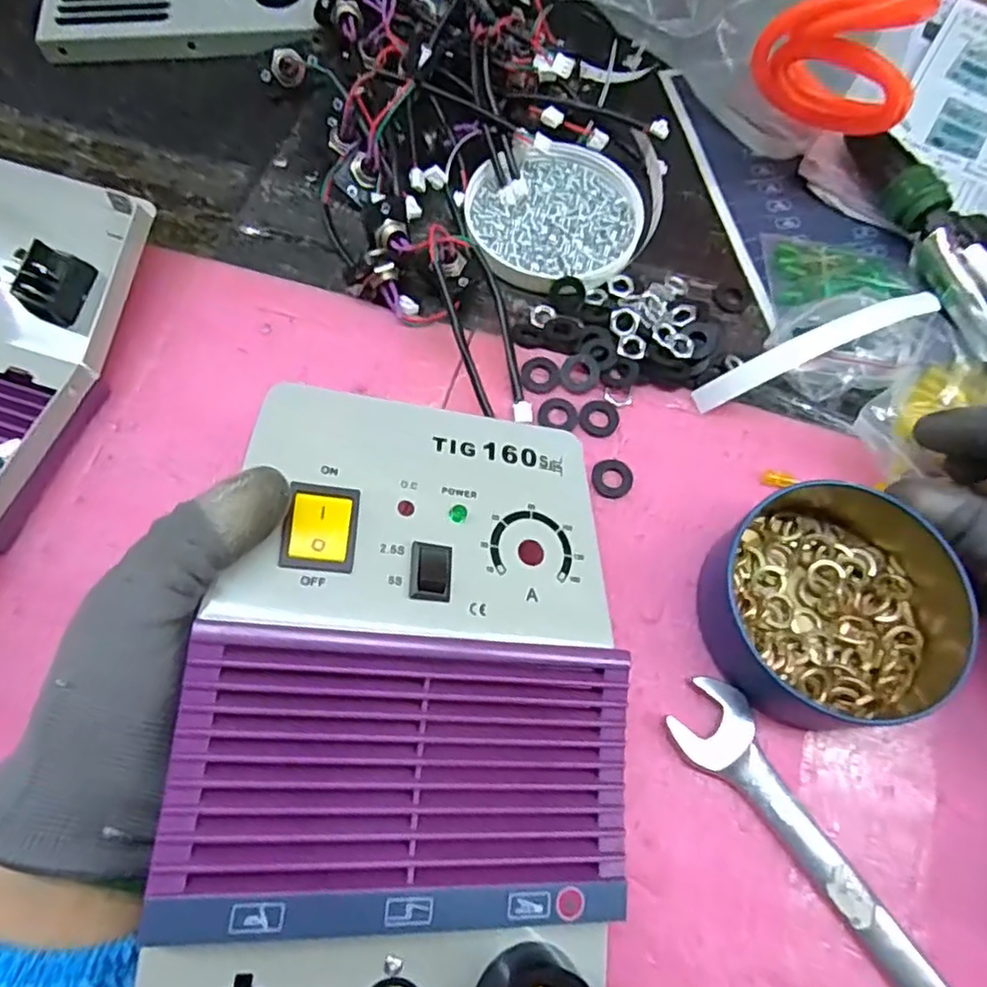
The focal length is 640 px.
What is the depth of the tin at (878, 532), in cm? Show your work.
Opposite edges: (697, 604), (977, 604)
Physical size ≈ 11.9 cm
Size in pixels = 977 - 697 = 280 px
Depth = focal length · physical size / size in pixels = 640 · 11.9 / 280 = 27.2 cm
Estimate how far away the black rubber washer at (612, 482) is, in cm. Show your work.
Opposite edges: (590, 479), (633, 479)
Physical size ≈ 2.1 cm
Size in pixels = 633 - 590 = 43 px
Depth = focal length · physical size / size in pixels = 640 · 2.1 / 43 = 31.3 cm
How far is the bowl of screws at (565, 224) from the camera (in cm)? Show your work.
Opposite edges: (463, 214), (645, 214)
Physical size ≈ 10.3 cm
Size in pixels = 645 - 463 = 182 px
Depth = focal length · physical size / size in pixels = 640 · 10.3 / 182 = 36.2 cm
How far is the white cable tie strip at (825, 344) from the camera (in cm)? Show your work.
Opposite edges: (692, 402), (935, 296)
Physical size ≈ 13.1 cm
Size in pixels = √((935 - 692)² + (402 - 296)²) = 265 px
Depth = focal length · physical size / size in pixels = 640 · 13.1 / 265 = 31.6 cm
